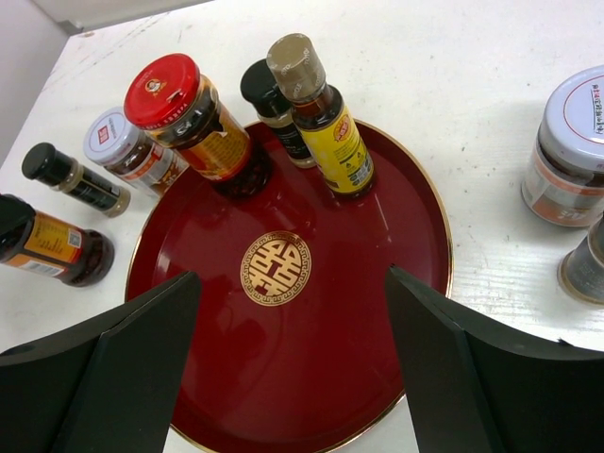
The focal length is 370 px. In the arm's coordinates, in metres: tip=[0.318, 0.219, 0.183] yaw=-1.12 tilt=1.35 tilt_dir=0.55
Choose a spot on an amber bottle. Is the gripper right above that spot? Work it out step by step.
Amber bottle: at (320, 112)
Going straight down, the gripper lands at: (377, 340)
Offset right in the image: about 0.000 m
Offset up in the image: about 0.124 m
Image right, in the arm's axes = (cos(yaw), sin(yaw)) = (cos(-1.12), sin(-1.12)) = (0.436, -0.900)
Image up, in the arm's axes = (-sin(yaw), cos(yaw)) = (0.900, 0.436)
Move = offset right * image right + offset up * image up = 0.000 * (0.436, -0.900) + 0.124 * (0.900, 0.436) = (0.112, 0.054) m
New position = tip + move = (0.318, 0.219) + (0.112, 0.054) = (0.430, 0.273) m
Length of the move = sqrt(0.112^2 + 0.054^2) = 0.124 m
Lined up (within 0.02 m)? 0.124 >= 0.02, so no
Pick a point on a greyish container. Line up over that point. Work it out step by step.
Greyish container: at (585, 269)
Going straight down, the gripper lands at: (377, 340)
Offset right in the image: about 0.132 m
Offset up in the image: about 0.023 m
Image right, in the arm's axes = (cos(yaw), sin(yaw)) = (cos(-1.12), sin(-1.12)) = (0.436, -0.900)
Image up, in the arm's axes = (-sin(yaw), cos(yaw)) = (0.900, 0.436)
Move = offset right * image right + offset up * image up = 0.132 * (0.436, -0.900) + 0.023 * (0.900, 0.436) = (0.078, -0.109) m
New position = tip + move = (0.318, 0.219) + (0.078, -0.109) = (0.396, 0.110) m
Length of the move = sqrt(0.078^2 + (-0.109)^2) = 0.134 m
Already lined up (within 0.02 m)? 0.134 >= 0.02, so no
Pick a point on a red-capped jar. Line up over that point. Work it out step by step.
Red-capped jar: at (175, 105)
Going straight down, the gripper lands at: (377, 340)
Offset right in the image: about -0.098 m
Offset up in the image: about 0.144 m
Image right, in the arm's axes = (cos(yaw), sin(yaw)) = (cos(-1.12), sin(-1.12)) = (0.436, -0.900)
Image up, in the arm's axes = (-sin(yaw), cos(yaw)) = (0.900, 0.436)
Move = offset right * image right + offset up * image up = -0.098 * (0.436, -0.900) + 0.144 * (0.900, 0.436) = (0.087, 0.151) m
New position = tip + move = (0.318, 0.219) + (0.087, 0.151) = (0.405, 0.370) m
Length of the move = sqrt(0.087^2 + 0.151^2) = 0.174 m
Already lined up (within 0.02 m)? 0.174 >= 0.02, so no
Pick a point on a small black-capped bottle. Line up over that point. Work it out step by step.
Small black-capped bottle: at (269, 98)
Going straight down, the gripper lands at: (377, 340)
Offset right in the image: about -0.043 m
Offset up in the image: about 0.162 m
Image right, in the arm's axes = (cos(yaw), sin(yaw)) = (cos(-1.12), sin(-1.12)) = (0.436, -0.900)
Image up, in the arm's axes = (-sin(yaw), cos(yaw)) = (0.900, 0.436)
Move = offset right * image right + offset up * image up = -0.043 * (0.436, -0.900) + 0.162 * (0.900, 0.436) = (0.127, 0.109) m
New position = tip + move = (0.318, 0.219) + (0.127, 0.109) = (0.445, 0.328) m
Length of the move = sqrt(0.127^2 + 0.109^2) = 0.167 m
Already lined up (within 0.02 m)? 0.167 >= 0.02, so no
